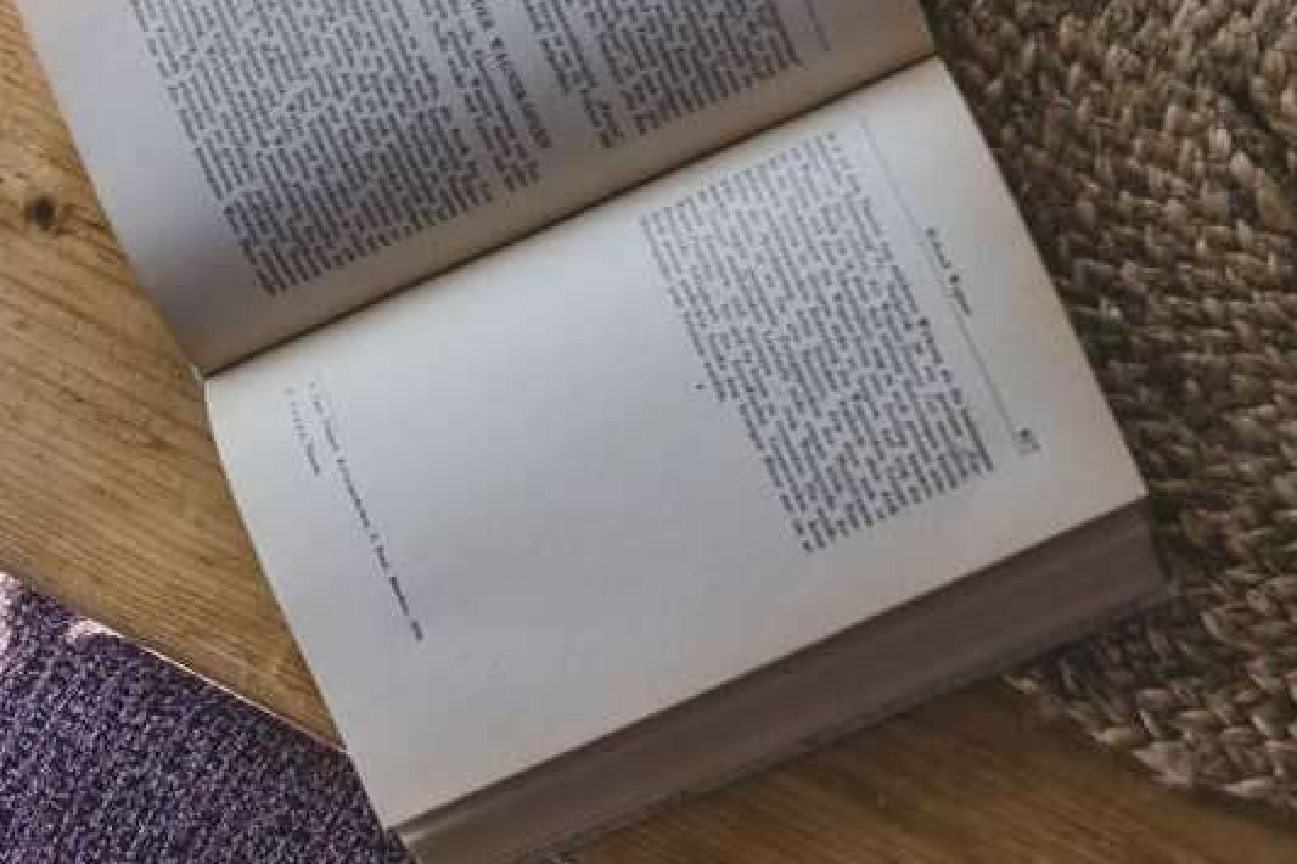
1. Quick one: depth of the book page near [665, 444]?
a. 18 centimeters
b. 34 centimeters
c. 125 centimeters
d. 65 centimeters
d
2. Estimate the real-world distance between the spot at pixel [470, 383] and the spot at pixel [281, 468].
a. 5 centimeters
b. 3 centimeters
a
3. Tell me the distance from the viewpoint to the open book.
a. 67 centimeters
b. 31 centimeters
a
4. Please compute the straight-line distance between the book page near [665, 444] and the open book near [580, 220]. Roughly is fine.
5 centimeters
5. Can you tell how far the spot at pixel [186, 578] is from the camera?
a. 144 centimeters
b. 70 centimeters
b
6. What's the z-distance of the spot at pixel [281, 468] from the camera?
a. 123 centimeters
b. 67 centimeters
b
